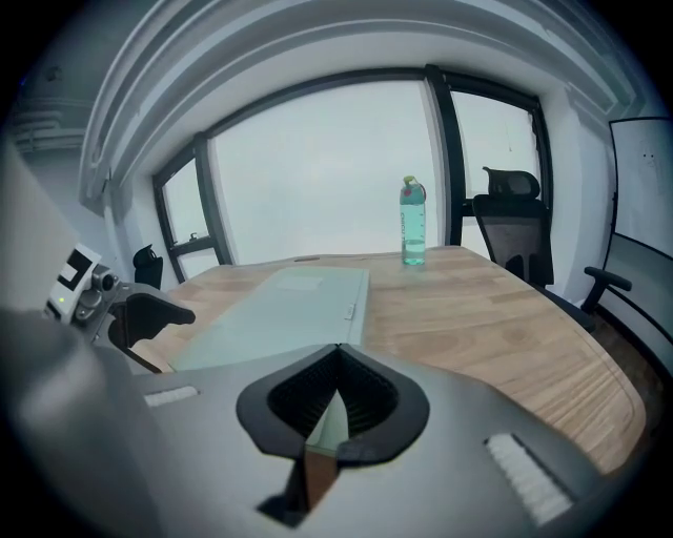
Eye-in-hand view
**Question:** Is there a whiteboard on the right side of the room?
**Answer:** Yes, there is a whiteboard on the right.

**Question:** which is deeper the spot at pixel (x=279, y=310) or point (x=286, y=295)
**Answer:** point (x=286, y=295)

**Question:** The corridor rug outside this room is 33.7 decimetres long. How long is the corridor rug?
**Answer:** The corridor rug is 33.7 decimetres long.

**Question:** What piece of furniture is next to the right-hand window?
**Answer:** A black office chair.

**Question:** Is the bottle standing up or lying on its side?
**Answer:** The bottle is standing upright.

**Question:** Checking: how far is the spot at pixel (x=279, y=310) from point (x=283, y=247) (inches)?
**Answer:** 36.6

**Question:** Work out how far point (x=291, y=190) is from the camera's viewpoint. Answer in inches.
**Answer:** 36.5

